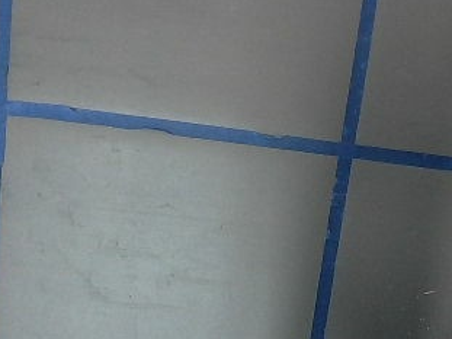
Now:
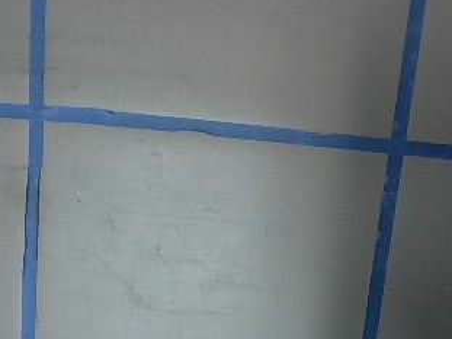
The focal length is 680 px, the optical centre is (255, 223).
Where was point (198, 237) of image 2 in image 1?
[155, 233]
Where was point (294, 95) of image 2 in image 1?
[250, 98]
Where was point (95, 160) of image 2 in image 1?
[56, 155]
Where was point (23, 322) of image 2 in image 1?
out of view
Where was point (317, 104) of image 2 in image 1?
[272, 107]
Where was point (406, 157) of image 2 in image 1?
[354, 161]
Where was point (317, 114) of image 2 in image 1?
[272, 117]
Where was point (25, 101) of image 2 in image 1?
out of view
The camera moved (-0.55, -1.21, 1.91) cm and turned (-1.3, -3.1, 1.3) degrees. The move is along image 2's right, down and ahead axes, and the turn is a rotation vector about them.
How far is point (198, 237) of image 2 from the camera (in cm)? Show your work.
In image 1: (155, 233)
Lens distortion: small
Without the rotation = (155, 233) rotated by (1.3, 3.1, -1.3) degrees = (192, 219)
Parallax in y = 219 - 237 = -18 px
Pixels from centre = 219 - 223 = -4 px
Depth = (focal length * move down - pixels from centre * move ahead) / parallax = (680 * (-1.21) - (-4) * 1.91) / (-18) = (-822.8 - (-7.64)) / (-18) = -815.16 / (-18) = 45.3 cm
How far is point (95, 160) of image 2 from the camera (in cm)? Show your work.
In image 1: (56, 155)
Lens distortion: small
Without the rotation = (56, 155) rotated by (1.3, 3.1, -1.3) degrees = (93, 145)
Parallax in y = 145 - 160 = -15 px
Pixels from centre = 145 - 223 = -78 px
Depth = (focal length * move down - pixels from centre * move ahead) / parallax = (680 * (-1.21) - (-78) * 1.91) / (-15) = (-822.8 - (-148.98)) / (-15) = -673.82 / (-15) = 44.9 cm
